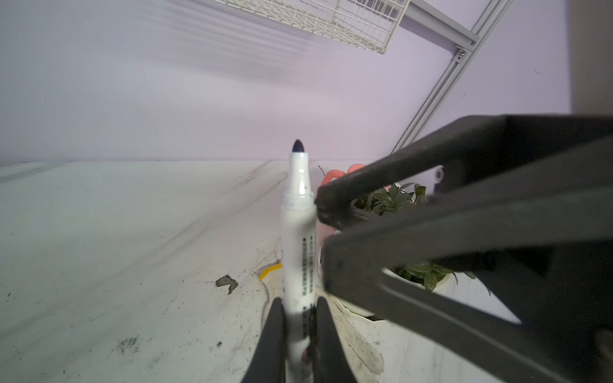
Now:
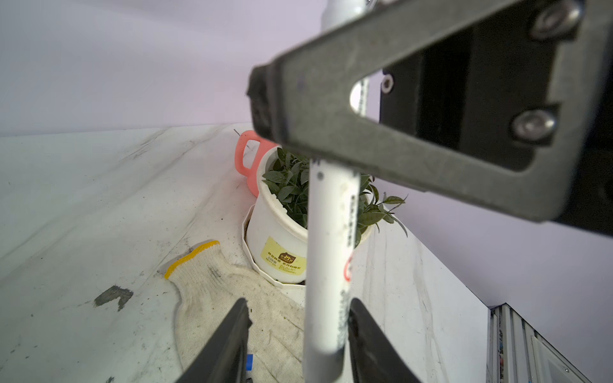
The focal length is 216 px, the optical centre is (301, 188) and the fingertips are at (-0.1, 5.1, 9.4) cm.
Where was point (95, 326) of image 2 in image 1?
[214, 301]
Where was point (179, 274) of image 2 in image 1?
[269, 278]
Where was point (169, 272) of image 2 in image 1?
[263, 275]
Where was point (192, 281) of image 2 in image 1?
[277, 287]
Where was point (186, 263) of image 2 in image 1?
[275, 271]
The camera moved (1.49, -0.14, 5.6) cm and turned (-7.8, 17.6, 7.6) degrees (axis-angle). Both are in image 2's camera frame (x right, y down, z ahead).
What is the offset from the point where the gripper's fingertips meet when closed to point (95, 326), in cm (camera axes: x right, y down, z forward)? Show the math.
Same point in image 1: (214, 301)
Lens distortion: small
With the camera's turn undone = (214, 301) rotated by (7.8, -17.6, -7.6) degrees = (150, 298)
Parallax in x = 150 - 95 = 55 px
Pixels from centre = 150 - 301 = -151 px
Depth = (focal length * move right - pixels from centre * move ahead) / parallax = (216 * 1.49 - (-151) * 5.6) / 55 = (321.84 - (-845.6)) / 55 = 1167.44 / 55 = 21.2 cm
Right of the camera ≈ -20.2 cm
Down from the camera ≈ 12.7 cm
From the fingertips = (right, down, depth) - fingertips = (-20.2, 12.7, 21.2) - (-0.1, 5.1, 9.4) = (-20.1, 7.6, 11.8) cm
Is that point where the fingertips would close? no
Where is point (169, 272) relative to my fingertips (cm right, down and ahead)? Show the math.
Same point in image 1: (263, 275)
Lens distortion: small
With the camera's turn undone = (263, 275) rotated by (7.8, -17.6, -7.6) degrees = (203, 258)
Parallax in x = 203 - 169 = 34 px
Pixels from centre = 203 - 301 = -98 px
Depth = (focal length * move right - pixels from centre * move ahead) / parallax = (216 * 1.49 - (-98) * 5.6) / 34 = (321.84 - (-548.8)) / 34 = 870.64 / 34 = 25.6 cm
Right of the camera ≈ -15.6 cm
Down from the camera ≈ 9.3 cm
From the fingertips = (right, down, depth) - fingertips = (-15.6, 9.3, 25.6) - (-0.1, 5.1, 9.4) = (-15.5, 4.2, 16.2) cm
Is that point where the fingertips would close? no
